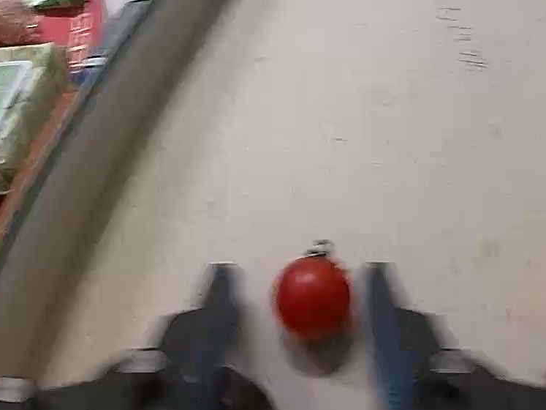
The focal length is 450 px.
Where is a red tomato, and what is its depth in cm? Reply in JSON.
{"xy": [313, 302], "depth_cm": 11.1}
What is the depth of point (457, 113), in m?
0.16
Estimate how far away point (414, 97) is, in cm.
16.5
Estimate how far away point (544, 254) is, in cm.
13.2
